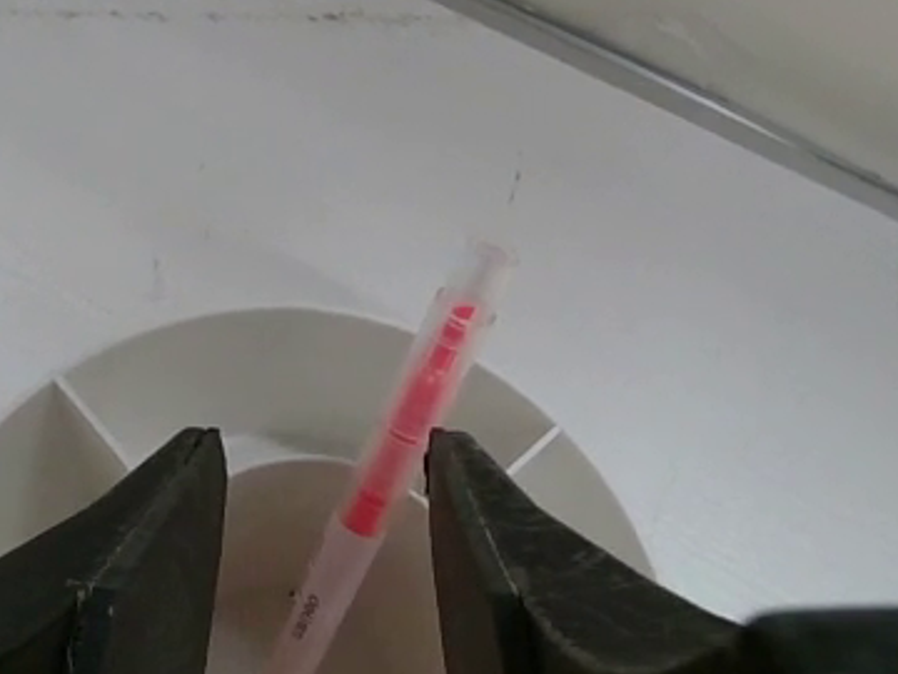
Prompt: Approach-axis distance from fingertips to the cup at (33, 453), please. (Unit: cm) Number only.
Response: 2.2

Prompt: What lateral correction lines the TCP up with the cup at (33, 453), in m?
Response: 0.059 left

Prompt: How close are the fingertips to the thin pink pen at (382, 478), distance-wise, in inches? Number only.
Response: 0.6

